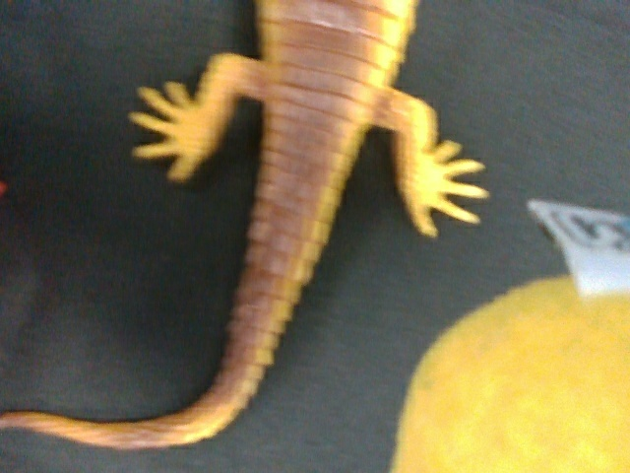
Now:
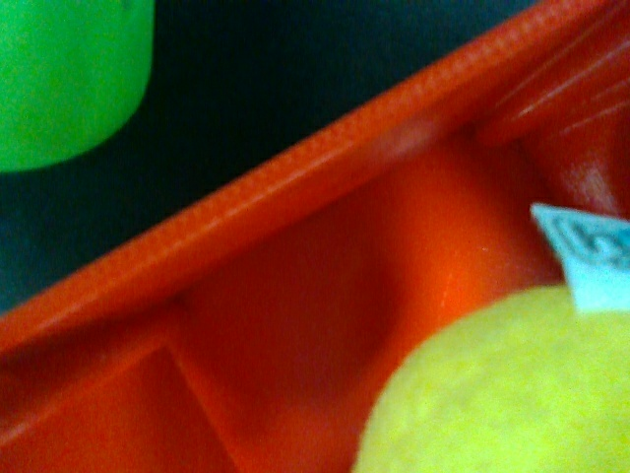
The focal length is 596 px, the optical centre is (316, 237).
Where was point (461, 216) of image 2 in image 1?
out of view
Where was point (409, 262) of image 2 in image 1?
out of view
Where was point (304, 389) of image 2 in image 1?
out of view
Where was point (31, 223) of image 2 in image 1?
out of view
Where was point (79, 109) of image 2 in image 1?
out of view
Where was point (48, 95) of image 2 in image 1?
out of view
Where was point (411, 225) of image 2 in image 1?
out of view
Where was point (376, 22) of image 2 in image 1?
out of view
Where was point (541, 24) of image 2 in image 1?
out of view
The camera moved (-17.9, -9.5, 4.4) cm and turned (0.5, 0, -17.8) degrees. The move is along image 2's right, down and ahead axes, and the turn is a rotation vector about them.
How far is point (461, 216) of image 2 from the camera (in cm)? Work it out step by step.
Same point in image 1: out of view, so can't triangulate
Estimated depth ≈ 14.0 cm
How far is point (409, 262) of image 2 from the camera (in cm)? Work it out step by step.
Same point in image 1: out of view, so can't triangulate
Estimated depth ≈ 14.0 cm
